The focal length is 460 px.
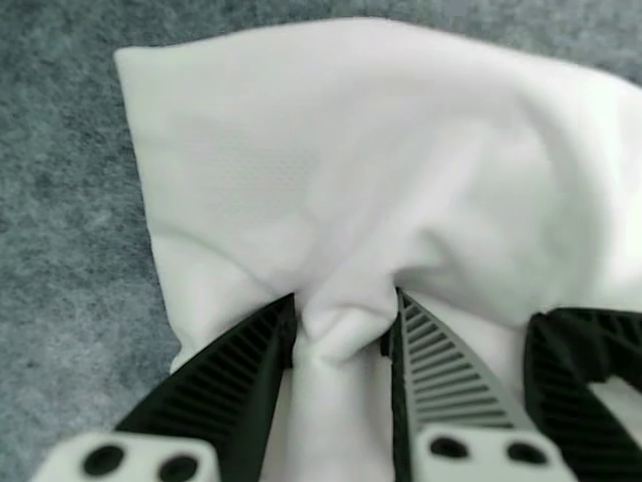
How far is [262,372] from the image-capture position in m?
0.101

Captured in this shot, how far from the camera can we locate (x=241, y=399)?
0.092m

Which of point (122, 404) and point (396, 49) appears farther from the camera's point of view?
point (122, 404)

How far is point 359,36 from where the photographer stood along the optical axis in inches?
4.04

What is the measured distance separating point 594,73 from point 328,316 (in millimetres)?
86

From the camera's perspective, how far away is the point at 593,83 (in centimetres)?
10.4

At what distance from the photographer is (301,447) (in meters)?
0.120

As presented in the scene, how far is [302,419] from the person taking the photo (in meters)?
0.121

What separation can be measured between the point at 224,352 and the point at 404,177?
5.9 cm

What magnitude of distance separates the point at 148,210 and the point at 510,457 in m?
0.097

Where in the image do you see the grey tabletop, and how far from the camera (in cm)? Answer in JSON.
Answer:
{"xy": [59, 250], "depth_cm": 13.2}

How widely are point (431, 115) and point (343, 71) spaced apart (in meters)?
0.023

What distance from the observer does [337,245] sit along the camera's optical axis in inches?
4.56

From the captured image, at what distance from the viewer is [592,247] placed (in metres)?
0.110

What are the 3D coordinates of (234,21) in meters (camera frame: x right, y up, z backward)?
(-0.020, 0.054, -0.115)

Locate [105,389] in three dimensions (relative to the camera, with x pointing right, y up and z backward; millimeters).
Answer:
(-66, -48, -145)
